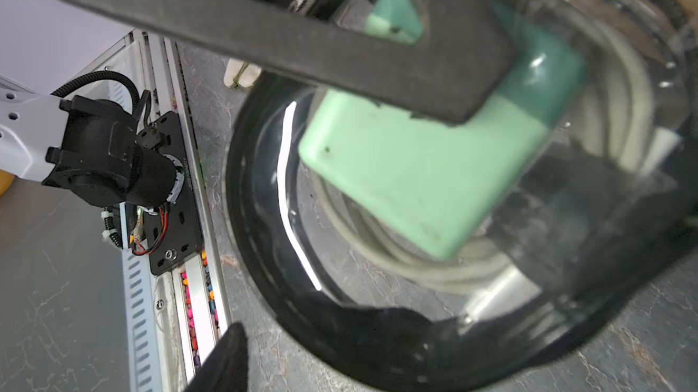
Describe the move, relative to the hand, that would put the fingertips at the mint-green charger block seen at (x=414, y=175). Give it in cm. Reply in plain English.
Approximately 2 cm to the right, 5 cm up and 0 cm back.

